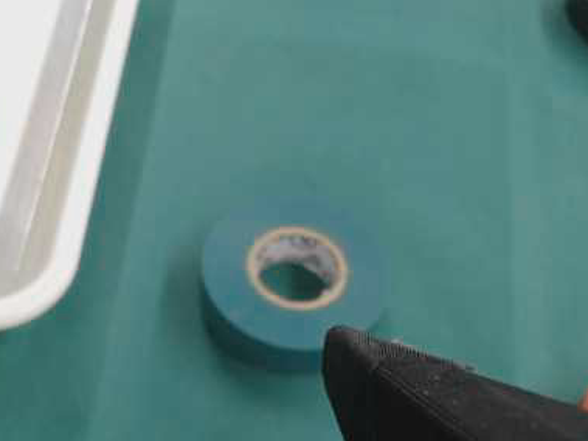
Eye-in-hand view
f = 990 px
Input: How much is the width of the teal tape roll near [273, 331] (centimeters)?
Output: 6.8 centimeters
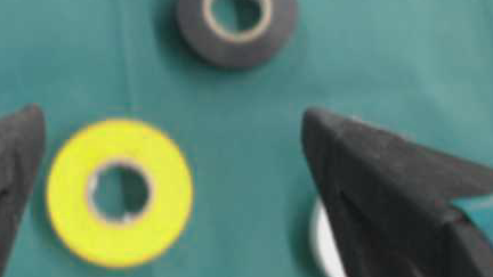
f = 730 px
Input: How much is the width of the yellow tape (centimeters)?
Output: 7.6 centimeters
